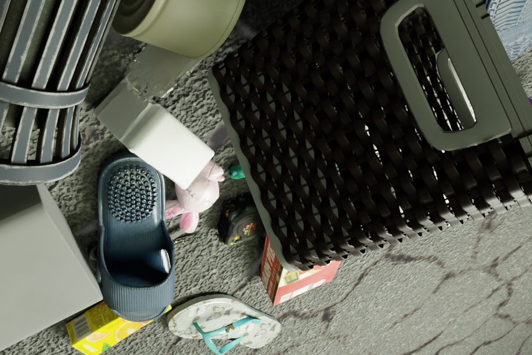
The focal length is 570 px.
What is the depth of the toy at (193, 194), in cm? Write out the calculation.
Opposite edges: (213, 160), (170, 218)
True span parallel to the image plane ≈ 9.3 cm
Apparent span = √((213 - 170)² + (218 - 160)²) = 72 px
Depth = focal length · true span / apparent span = 570 · 9.3 / 72 = 73.6 cm
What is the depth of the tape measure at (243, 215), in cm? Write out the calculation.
Opposite edges: (217, 232), (259, 216)
True span parallel to the image plane ≈ 6.5 cm
Apparent span = √((259 - 217)² + (232 - 216)²) = 45 px
Depth = focal length · true span / apparent span = 570 · 6.5 / 45 = 82.3 cm
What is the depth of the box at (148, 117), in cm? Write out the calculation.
Opposite edges: (118, 83), (212, 158)
True span parallel to the image plane ≈ 12.6 cm
Apparent span = √((212 - 118)² + (158 - 83)²) = 120 px
Depth = focal length · true span / apparent span = 570 · 12.6 / 120 = 59.9 cm
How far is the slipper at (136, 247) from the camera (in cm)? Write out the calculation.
Opposite edges: (133, 153), (133, 321)
True span parallel to the image plane ≈ 20.7 cm
Apparent span = 321 - 153 = 168 px
Depth = focal length · true span / apparent span = 570 · 20.7 / 168 = 70.2 cm
